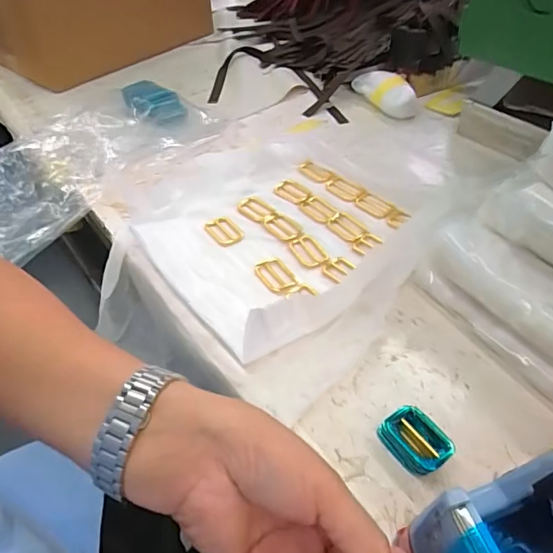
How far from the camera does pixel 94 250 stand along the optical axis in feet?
3.929

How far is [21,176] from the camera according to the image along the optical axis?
2.051 feet

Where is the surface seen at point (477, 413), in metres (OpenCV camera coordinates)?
(0.158, 0.108, 0.364)

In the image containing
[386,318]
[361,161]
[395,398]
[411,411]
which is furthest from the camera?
[361,161]

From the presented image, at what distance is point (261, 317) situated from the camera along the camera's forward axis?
0.358 m

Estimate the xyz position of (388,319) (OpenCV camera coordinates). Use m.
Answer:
(0.102, 0.040, 0.422)

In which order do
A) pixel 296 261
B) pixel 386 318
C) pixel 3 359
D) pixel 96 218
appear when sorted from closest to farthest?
pixel 3 359 < pixel 386 318 < pixel 296 261 < pixel 96 218

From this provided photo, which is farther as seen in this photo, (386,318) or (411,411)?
(386,318)

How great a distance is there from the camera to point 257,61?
2.751ft

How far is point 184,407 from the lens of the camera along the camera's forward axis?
9.58 inches

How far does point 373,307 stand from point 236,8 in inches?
37.07

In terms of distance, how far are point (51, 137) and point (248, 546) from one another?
0.605 m

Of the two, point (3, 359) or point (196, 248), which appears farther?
point (196, 248)

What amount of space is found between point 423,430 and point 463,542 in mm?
115

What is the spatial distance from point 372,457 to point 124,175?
1.463 feet

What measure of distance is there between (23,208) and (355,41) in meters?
0.615

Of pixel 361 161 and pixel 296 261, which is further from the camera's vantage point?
pixel 361 161

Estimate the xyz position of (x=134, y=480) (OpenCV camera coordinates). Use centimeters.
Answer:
(-7.2, 10.3, 23.3)

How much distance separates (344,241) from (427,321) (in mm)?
127

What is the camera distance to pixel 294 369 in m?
0.388

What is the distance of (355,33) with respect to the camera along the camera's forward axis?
0.844m

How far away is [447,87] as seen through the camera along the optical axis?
0.733 meters

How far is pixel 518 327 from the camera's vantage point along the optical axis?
0.357 meters
